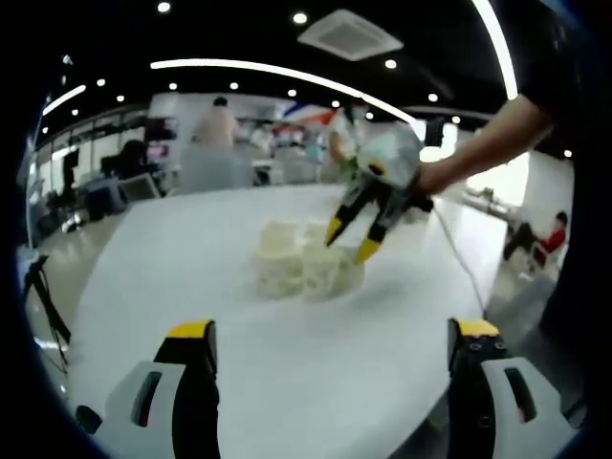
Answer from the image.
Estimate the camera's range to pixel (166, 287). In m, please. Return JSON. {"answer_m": 0.287}
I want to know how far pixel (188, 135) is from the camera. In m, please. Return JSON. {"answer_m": 3.387}
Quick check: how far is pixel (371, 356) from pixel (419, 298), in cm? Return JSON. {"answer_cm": 17.8}
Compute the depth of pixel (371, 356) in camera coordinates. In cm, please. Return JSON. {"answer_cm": 23.7}
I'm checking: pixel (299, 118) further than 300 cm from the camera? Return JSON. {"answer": true}
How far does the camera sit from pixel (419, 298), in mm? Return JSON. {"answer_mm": 360}
